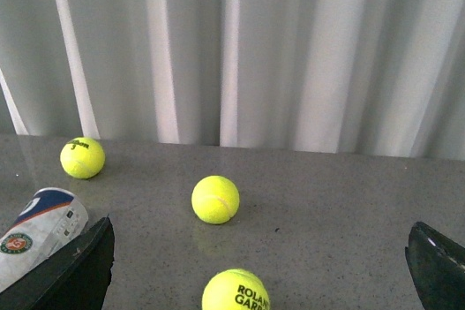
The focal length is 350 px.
tell me up or down in the wrist image to point at the can Down.
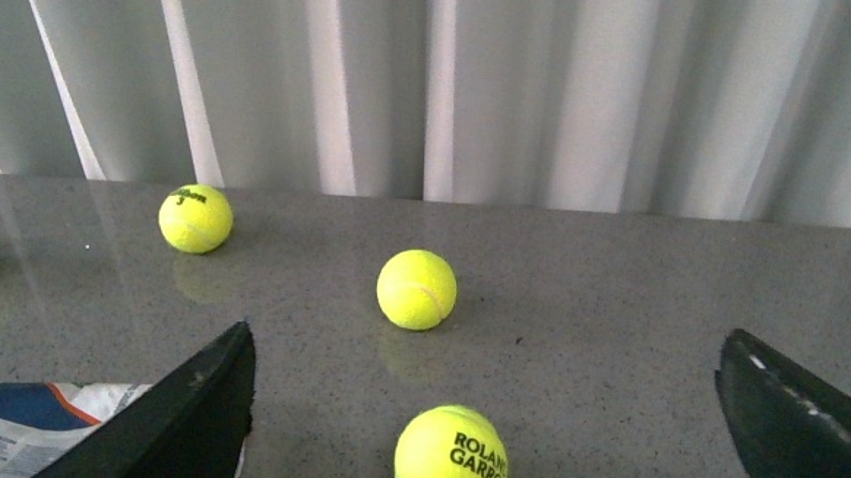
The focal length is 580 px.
tell me up or down in the wrist image to point at the plastic bag at pixel column 35, row 431 Down.
